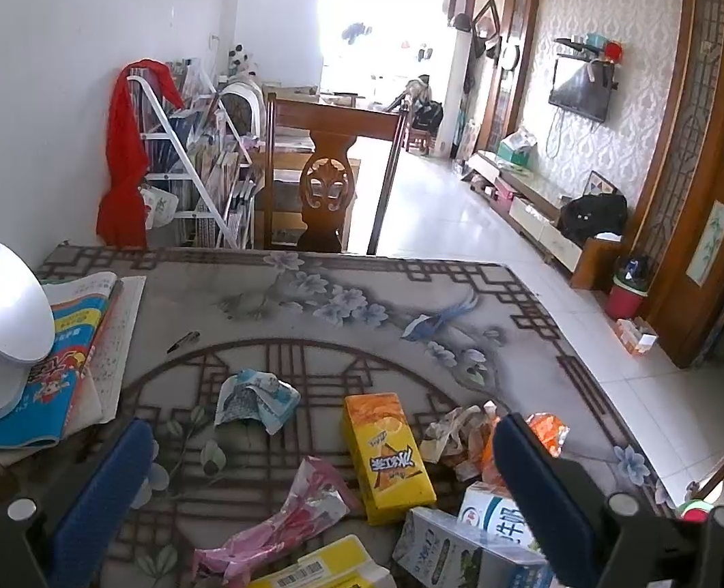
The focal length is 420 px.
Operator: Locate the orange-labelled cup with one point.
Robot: Not in view.
Operator: Compare the depth of point x=632, y=181 and the patterned tabletop seen at x=258, y=308; which is closer to the camera?
Robot: patterned tabletop seen at x=258, y=308
Operator: Can you tell how much farther the camera is from point x=397, y=283 than from the blue-and-white carton seen at x=471, y=567 in cm? Number only.
Robot: 48.8
Operator: Based on this photo, what's the distance between point x=563, y=405 and the upright-lying orange-yellow juice box seen at x=385, y=458 in cm? Number only.
Robot: 29.0
